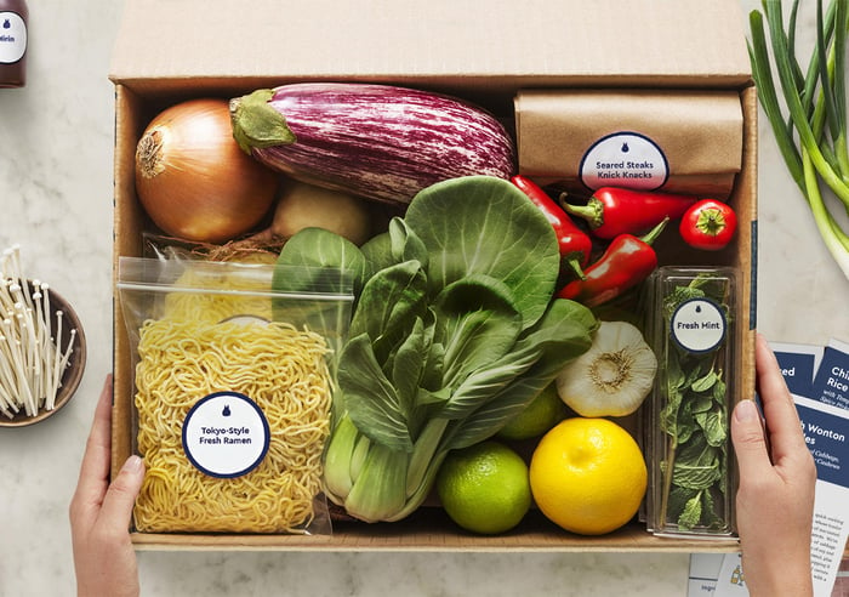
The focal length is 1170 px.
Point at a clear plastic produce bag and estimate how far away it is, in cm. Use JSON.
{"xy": [232, 391], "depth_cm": 68.3}
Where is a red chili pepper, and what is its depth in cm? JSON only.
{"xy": [628, 210], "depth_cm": 71.0}
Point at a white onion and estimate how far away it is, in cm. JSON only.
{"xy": [200, 175], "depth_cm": 70.8}
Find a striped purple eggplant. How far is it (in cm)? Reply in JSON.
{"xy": [369, 136], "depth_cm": 69.4}
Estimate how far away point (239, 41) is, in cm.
69.9
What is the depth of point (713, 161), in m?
0.704
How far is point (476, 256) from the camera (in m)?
0.700
